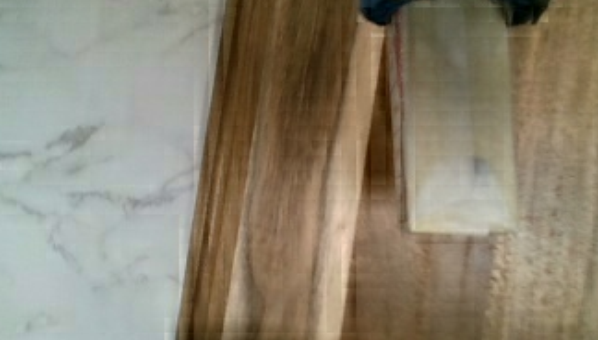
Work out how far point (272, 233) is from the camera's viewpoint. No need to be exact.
31 cm.
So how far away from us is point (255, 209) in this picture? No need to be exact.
Its depth is about 31 cm.
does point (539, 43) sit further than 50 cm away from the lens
no
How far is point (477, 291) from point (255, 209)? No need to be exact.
Around 12 cm.
